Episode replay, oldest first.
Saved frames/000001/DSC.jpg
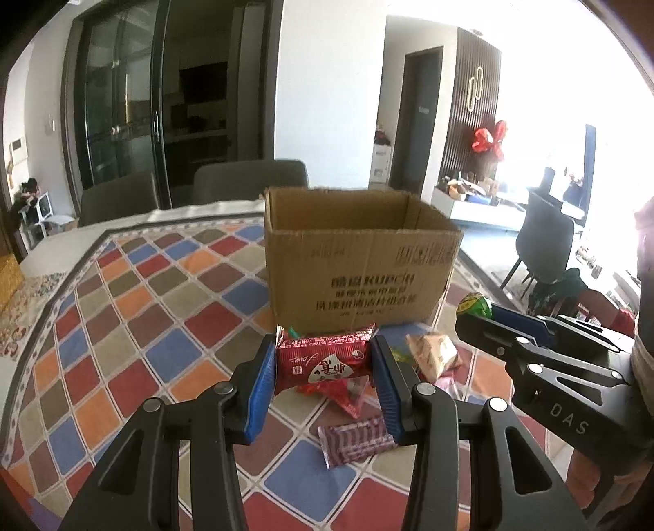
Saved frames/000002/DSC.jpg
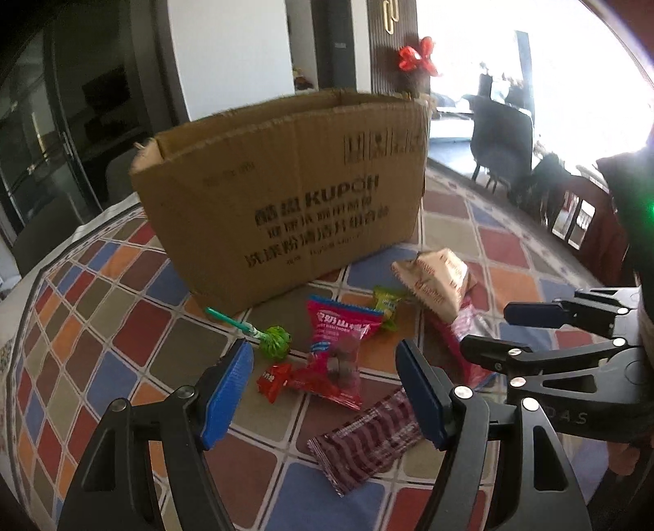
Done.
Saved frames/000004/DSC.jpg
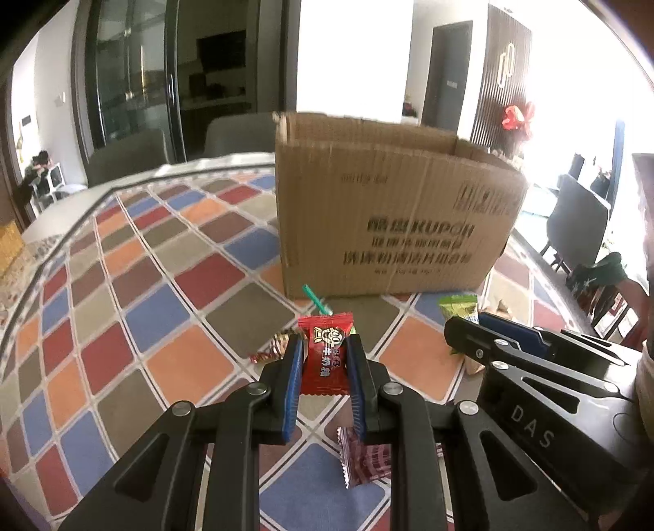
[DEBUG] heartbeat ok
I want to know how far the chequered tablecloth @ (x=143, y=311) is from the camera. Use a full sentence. From the lens, the chequered tablecloth @ (x=143, y=311) is about 219 mm away.
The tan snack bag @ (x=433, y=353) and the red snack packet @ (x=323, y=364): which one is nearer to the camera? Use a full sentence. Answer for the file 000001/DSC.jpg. Looking at the tan snack bag @ (x=433, y=353) and the red snack packet @ (x=323, y=364), the camera sits closer to the red snack packet.
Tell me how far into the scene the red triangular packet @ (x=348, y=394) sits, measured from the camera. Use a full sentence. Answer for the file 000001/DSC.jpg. From the lens, the red triangular packet @ (x=348, y=394) is about 240 mm away.
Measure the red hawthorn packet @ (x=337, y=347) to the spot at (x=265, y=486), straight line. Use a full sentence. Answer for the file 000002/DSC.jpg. In the real scene, the red hawthorn packet @ (x=337, y=347) and the spot at (x=265, y=486) are separated by 112 mm, point to point.
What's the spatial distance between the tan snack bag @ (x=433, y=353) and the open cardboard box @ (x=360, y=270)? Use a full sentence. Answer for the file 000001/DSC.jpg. The distance of the tan snack bag @ (x=433, y=353) from the open cardboard box @ (x=360, y=270) is about 128 mm.
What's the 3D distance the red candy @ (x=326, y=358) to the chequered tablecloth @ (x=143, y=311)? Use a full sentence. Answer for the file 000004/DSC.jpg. The red candy @ (x=326, y=358) and the chequered tablecloth @ (x=143, y=311) sit about 224 mm from each other.
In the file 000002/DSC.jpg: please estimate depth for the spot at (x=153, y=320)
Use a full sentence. From where the picture was taken, the spot at (x=153, y=320) is about 218 mm away.
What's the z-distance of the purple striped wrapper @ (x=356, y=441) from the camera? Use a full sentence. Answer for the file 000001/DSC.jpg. The distance between the lens and the purple striped wrapper @ (x=356, y=441) is 207 mm.
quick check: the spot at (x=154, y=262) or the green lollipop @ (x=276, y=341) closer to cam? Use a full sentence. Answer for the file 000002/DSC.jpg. Of the spot at (x=154, y=262) and the green lollipop @ (x=276, y=341), the shallower in depth is the green lollipop @ (x=276, y=341).
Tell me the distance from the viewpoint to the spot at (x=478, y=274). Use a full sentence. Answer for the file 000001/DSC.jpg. The camera sees the spot at (x=478, y=274) at a depth of 468 mm.
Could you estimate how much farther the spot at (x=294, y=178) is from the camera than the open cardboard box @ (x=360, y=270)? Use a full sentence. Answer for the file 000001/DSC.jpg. Compared with the open cardboard box @ (x=360, y=270), the spot at (x=294, y=178) is farther from the lens by 471 mm.
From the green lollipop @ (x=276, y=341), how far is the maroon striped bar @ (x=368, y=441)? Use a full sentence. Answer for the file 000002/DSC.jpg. distance from the green lollipop @ (x=276, y=341) to the maroon striped bar @ (x=368, y=441) is roughly 95 mm
